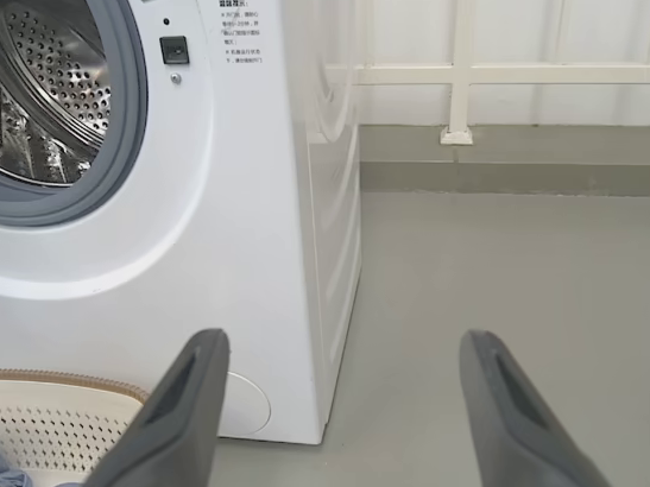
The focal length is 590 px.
From the camera's viewpoint, the farther of pixel [80, 384] and pixel [543, 168] is pixel [543, 168].
From the camera's viewpoint, the farther of pixel [403, 119] and pixel [248, 374] is pixel [403, 119].
From the camera's viewpoint, the farther of pixel [245, 188] and pixel [511, 233] is pixel [511, 233].
Pixel [330, 57] lies at roughly 61.4 centimeters from the camera.
The direct distance between pixel [543, 168] and pixel [245, 188] works out to 91.2 centimeters.
The vector from pixel [80, 384] to pixel [248, 374] has a length of 18.1 centimeters.
The 3D distance between pixel [403, 119] and pixel [511, 233] comes to 45.1 centimeters.
